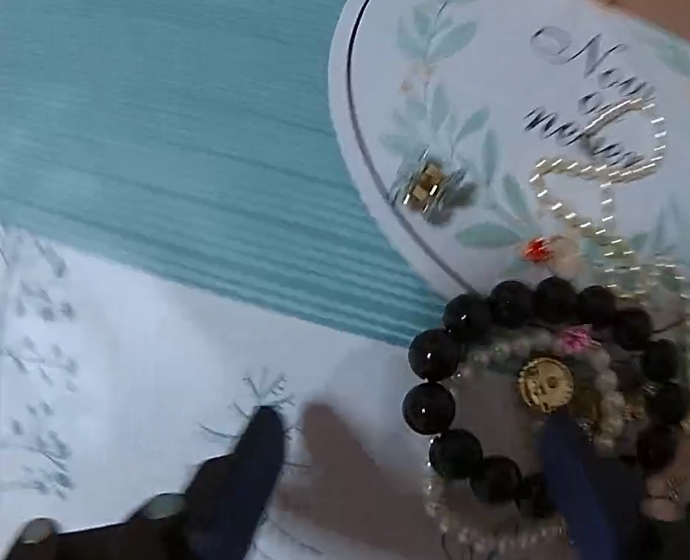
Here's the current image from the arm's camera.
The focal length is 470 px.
Okay, point (217, 527) versus point (353, 165): which one's closer to the camera? Reply in plain English.
Answer: That would be point (217, 527).
What's the z-distance of point (115, 479) from the camera in centimetres? Reply in plain English.
Answer: 13.1 cm from the camera.
Can you tell how far point (45, 37) is from the camera in centimetres? Reply in plain English.
Answer: Roughly 15.0 cm from the viewpoint.
